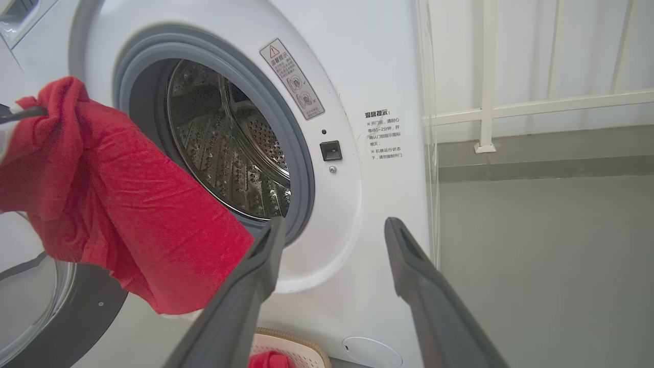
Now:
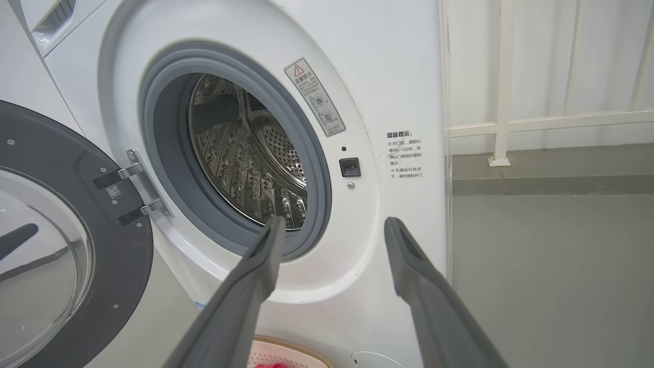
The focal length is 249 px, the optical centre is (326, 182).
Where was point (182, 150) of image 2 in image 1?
[162, 142]
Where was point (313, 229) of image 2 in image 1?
[298, 217]
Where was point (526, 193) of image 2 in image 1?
[511, 179]
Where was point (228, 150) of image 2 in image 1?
[211, 143]
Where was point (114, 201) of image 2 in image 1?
hidden
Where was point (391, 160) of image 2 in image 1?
[371, 141]
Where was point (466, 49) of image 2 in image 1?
[450, 36]
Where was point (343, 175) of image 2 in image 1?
[325, 159]
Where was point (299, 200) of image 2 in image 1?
[287, 192]
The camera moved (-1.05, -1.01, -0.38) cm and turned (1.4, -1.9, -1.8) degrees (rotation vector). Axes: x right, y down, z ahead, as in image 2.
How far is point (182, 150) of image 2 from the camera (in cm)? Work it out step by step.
In image 1: (162, 142)
Lens distortion: small
Corrected for the turn = (162, 142) rotated by (-1.4, 1.9, 1.8) degrees = (175, 144)
Disparity in x = 175 - 182 = -7 px, too small to triangulate
Depth ≈ 43.6 cm
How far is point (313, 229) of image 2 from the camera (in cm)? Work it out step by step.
In image 1: (298, 217)
Lens distortion: small
Corrected for the turn = (298, 217) rotated by (-1.4, 1.9, 1.8) degrees = (305, 222)
Disparity in x = 305 - 313 = -8 px, too small to triangulate
Depth ≈ 33.2 cm
